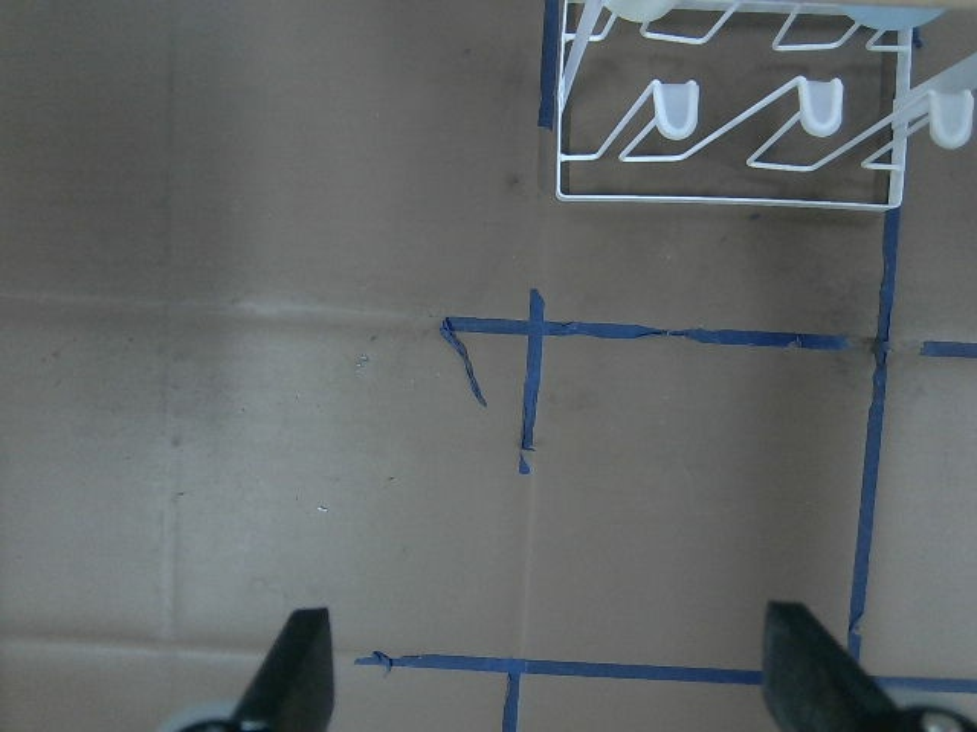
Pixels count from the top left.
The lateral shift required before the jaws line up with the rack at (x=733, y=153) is 149mm to the right.
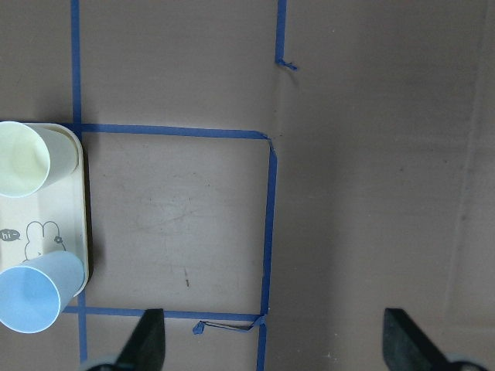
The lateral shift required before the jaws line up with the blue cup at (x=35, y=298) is 273mm to the left.
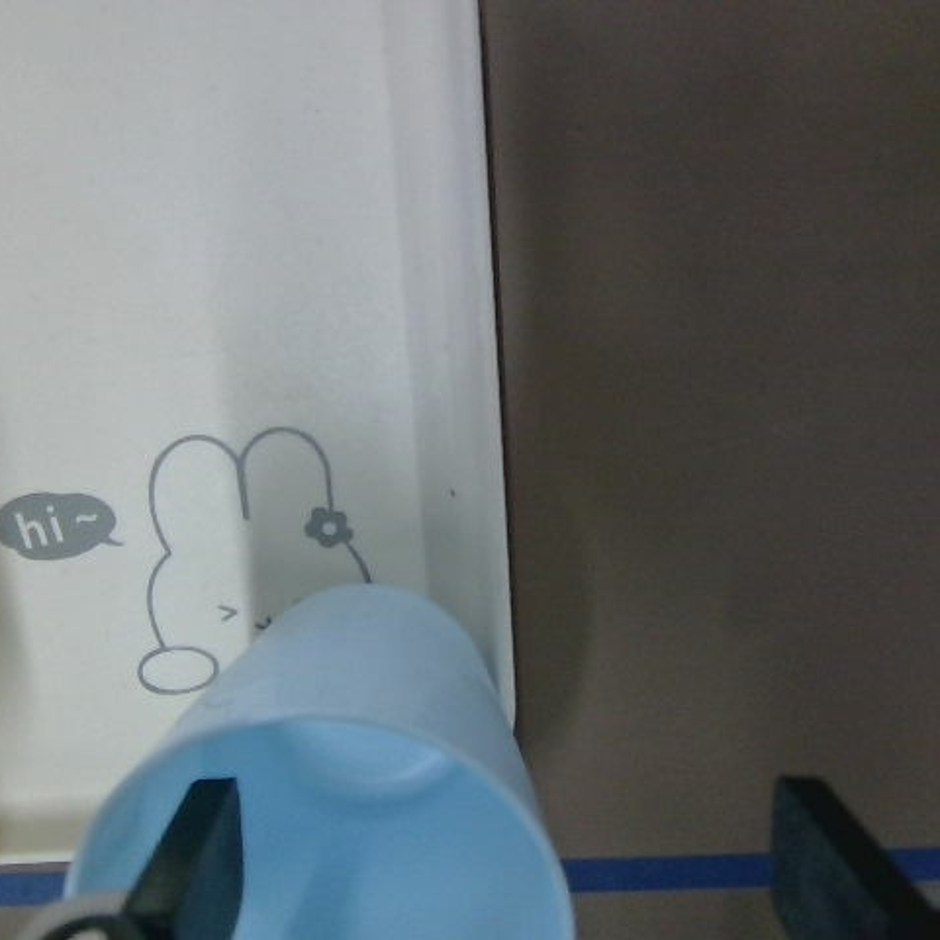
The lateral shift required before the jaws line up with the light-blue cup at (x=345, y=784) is 37mm to the left.
